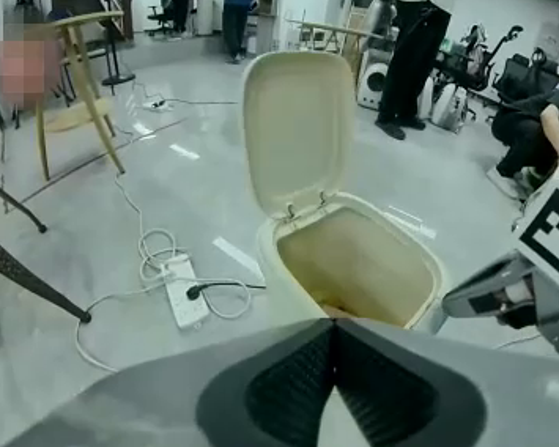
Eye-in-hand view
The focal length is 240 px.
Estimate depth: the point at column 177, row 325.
~62.9 centimetres

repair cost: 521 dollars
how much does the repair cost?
the repair costs 521 dollars.

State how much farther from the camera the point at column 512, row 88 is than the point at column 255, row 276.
~147.0 centimetres

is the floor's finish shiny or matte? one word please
shiny

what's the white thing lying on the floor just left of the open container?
a power strip

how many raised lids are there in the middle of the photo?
there's one raised lid.

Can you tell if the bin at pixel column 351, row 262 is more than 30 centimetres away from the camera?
yes

